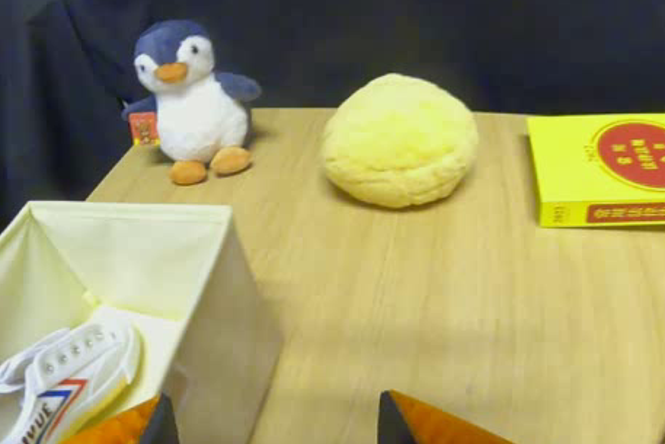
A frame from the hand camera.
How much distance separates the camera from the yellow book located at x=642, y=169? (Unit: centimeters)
38.4 centimeters

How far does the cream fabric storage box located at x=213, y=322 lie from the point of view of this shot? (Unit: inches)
10.4 inches

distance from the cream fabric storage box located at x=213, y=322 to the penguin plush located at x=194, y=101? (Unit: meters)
0.375 meters

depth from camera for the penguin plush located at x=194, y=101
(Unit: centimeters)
55.9 centimeters

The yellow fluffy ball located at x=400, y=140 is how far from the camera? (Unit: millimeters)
438 millimeters

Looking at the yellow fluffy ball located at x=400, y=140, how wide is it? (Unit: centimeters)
15.5 centimeters

